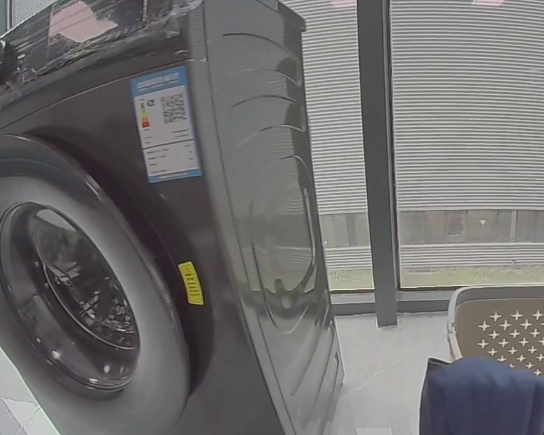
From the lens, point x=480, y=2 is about 0.881 m away.
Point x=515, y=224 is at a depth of 1.000 m.
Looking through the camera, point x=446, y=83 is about 0.977 m away.
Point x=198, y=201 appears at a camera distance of 0.411 m.
